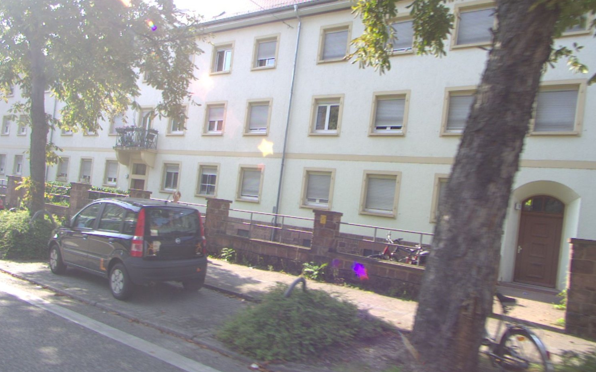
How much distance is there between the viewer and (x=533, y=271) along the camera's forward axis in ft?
42.5

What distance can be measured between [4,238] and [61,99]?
3527 mm

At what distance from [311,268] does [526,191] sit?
8.15 metres

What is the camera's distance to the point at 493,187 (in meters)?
3.89

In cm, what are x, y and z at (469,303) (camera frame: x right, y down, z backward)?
(167, 110, -379)

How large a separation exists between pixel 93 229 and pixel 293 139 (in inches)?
462

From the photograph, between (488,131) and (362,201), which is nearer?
(488,131)

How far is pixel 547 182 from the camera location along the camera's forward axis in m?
12.5

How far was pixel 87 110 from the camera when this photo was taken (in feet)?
39.6

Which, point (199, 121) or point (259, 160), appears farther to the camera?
point (199, 121)

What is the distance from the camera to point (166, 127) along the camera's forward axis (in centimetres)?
2193

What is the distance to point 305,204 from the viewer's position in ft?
55.9

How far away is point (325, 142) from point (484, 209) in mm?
13051

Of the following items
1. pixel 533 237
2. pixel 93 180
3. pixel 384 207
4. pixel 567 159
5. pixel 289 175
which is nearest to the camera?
pixel 567 159

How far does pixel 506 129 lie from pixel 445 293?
166cm

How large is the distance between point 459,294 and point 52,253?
7181 mm

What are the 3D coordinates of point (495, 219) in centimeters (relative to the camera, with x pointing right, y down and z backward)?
(193, 32, -388)

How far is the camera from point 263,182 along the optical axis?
59.5ft

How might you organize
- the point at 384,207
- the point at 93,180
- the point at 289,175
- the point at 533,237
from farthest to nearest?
the point at 93,180 → the point at 289,175 → the point at 384,207 → the point at 533,237

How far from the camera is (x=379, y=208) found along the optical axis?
605 inches

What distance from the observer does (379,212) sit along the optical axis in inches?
604

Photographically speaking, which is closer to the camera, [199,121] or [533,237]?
[533,237]

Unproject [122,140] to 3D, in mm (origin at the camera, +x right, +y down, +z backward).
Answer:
(-10011, -2484, -22767)
